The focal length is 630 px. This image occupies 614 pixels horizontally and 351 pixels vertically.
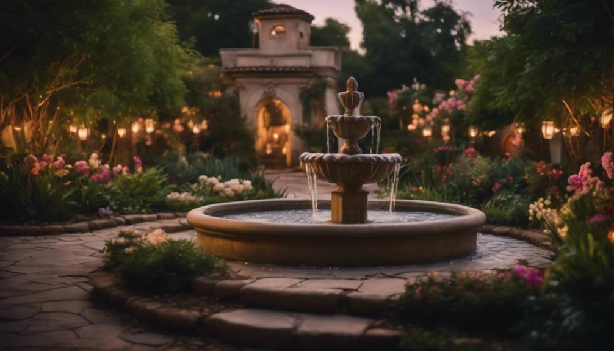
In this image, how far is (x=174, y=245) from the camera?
21.1 feet

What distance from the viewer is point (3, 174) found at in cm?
1096

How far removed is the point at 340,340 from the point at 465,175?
886 cm

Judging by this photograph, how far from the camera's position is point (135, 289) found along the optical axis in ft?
20.4

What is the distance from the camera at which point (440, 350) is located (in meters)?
4.42

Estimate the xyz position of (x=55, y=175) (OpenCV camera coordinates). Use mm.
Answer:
(-4535, 0, 11312)

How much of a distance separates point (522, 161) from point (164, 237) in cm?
957

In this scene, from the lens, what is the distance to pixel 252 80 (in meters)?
28.5

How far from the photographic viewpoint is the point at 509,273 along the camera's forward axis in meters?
5.45

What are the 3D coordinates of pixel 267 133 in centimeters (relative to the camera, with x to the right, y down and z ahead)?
(-201, -208, 3153)

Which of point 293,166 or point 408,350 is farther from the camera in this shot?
point 293,166

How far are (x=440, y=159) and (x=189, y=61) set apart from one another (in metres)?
8.53

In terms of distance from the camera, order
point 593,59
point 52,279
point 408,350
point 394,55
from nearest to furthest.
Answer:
point 408,350 → point 52,279 → point 593,59 → point 394,55

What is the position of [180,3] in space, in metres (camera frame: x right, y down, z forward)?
(-7.23, -9.84, 36.03)

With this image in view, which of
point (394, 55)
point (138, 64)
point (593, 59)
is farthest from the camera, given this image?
point (394, 55)

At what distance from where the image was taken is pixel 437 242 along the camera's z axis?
722 centimetres

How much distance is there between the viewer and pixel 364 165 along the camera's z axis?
7715 millimetres

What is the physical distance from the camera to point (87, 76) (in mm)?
13281

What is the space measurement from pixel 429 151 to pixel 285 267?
13020 mm

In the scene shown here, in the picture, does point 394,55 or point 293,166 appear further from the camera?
point 394,55

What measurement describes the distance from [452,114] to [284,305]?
1618 cm

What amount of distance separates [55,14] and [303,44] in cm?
1904

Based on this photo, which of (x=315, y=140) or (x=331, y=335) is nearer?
(x=331, y=335)
